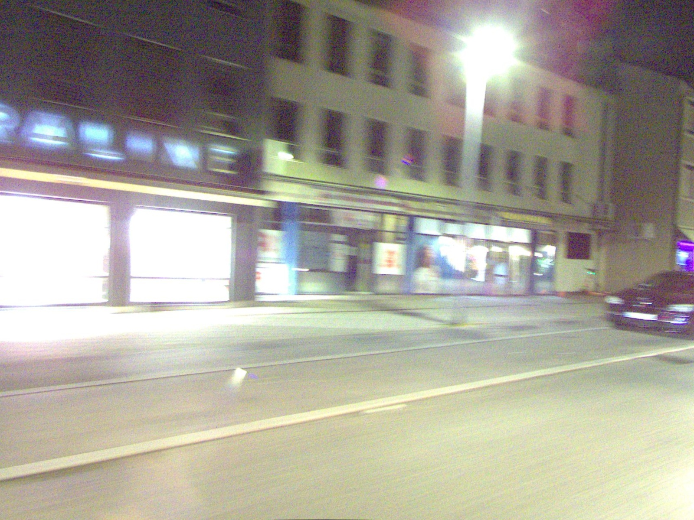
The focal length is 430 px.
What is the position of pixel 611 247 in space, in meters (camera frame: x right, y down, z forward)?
(13.13, -0.62, 21.97)

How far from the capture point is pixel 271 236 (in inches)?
542

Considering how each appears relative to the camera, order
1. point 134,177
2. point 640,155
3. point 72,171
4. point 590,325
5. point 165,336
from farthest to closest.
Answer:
point 640,155, point 590,325, point 134,177, point 72,171, point 165,336

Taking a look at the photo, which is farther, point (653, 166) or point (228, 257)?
point (653, 166)

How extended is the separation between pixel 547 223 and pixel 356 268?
896 cm

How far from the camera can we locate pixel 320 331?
821 cm

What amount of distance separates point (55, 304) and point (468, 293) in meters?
14.2

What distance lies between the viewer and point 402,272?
16.3 m

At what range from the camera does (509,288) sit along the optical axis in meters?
19.2

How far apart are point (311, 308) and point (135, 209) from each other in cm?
492

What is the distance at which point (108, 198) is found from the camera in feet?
31.2

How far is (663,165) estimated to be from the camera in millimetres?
20109

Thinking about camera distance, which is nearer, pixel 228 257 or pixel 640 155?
pixel 228 257

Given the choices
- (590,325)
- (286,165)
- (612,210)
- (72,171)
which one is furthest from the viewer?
(612,210)

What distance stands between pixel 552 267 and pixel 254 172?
1547cm

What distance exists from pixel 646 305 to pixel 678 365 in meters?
3.61

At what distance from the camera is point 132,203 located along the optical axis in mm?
9788

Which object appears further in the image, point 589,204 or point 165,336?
point 589,204

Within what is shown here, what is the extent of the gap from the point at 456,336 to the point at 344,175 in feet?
25.8

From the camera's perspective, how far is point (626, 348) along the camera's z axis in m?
8.05

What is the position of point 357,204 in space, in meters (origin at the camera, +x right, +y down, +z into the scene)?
(0.34, -1.84, 14.85)

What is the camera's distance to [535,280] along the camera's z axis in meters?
20.2

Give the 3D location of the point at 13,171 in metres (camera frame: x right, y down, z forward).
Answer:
(-6.38, -1.62, 7.85)
